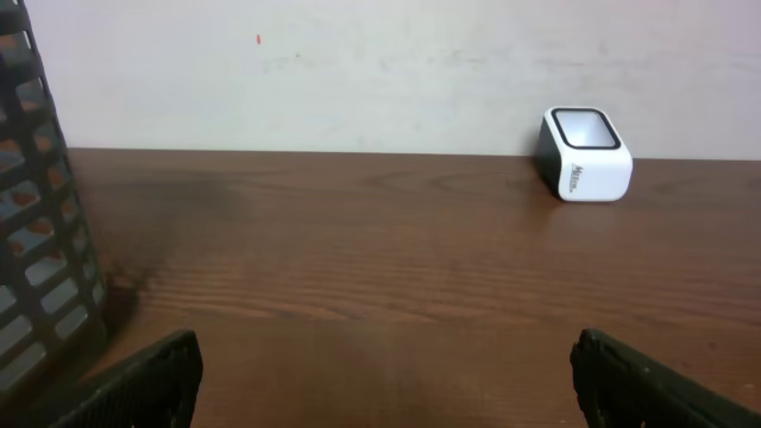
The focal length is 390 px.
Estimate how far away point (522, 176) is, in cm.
54.8
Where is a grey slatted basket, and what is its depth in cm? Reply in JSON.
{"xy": [51, 284], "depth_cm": 23.1}
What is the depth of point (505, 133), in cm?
59.0
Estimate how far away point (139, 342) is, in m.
0.301
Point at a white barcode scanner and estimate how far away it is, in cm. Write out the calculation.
Pixel: (583, 152)
Endpoints: (535, 154), (630, 154)
Size in the image = 630 - 535 = 95 px
Actual size ≈ 12.0 cm
Distance = focal length · actual size / size in the image = 390 · 12.0 / 95 = 49.3 cm
